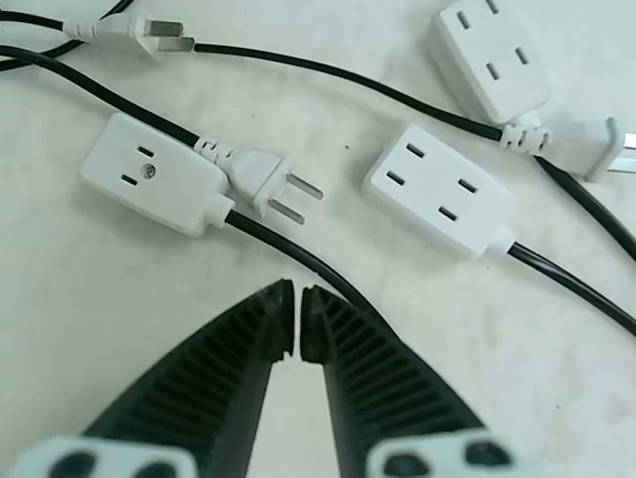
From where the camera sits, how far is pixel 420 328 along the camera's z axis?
18.6 cm

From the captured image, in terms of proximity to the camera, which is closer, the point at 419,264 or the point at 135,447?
the point at 135,447

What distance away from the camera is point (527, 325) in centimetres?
18.4

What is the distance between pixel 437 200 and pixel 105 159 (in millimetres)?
120

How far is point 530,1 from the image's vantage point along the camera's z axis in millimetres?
209

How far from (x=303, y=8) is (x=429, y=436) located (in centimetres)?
18.8

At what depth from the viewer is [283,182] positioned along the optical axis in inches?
7.74

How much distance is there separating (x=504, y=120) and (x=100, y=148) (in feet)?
0.488

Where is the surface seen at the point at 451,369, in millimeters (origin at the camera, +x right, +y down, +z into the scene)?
(49, 48, 183)

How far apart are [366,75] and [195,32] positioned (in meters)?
0.076

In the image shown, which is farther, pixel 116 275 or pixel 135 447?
pixel 116 275

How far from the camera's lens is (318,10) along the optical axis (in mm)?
214

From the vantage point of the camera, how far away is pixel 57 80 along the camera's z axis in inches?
8.39

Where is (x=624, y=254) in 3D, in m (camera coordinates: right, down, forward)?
(0.115, 0.006, 0.187)

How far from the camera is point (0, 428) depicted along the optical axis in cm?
18.4

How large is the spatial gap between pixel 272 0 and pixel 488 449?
19.9 centimetres

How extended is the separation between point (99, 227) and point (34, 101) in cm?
6.3

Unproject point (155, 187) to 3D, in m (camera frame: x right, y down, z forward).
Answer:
(-0.058, -0.018, 0.181)

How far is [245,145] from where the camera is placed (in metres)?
0.204

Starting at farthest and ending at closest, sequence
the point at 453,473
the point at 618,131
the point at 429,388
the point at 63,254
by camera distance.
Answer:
1. the point at 63,254
2. the point at 618,131
3. the point at 429,388
4. the point at 453,473

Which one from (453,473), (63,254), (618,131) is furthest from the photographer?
(63,254)

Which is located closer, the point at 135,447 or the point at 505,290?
the point at 135,447

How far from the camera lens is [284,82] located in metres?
0.209
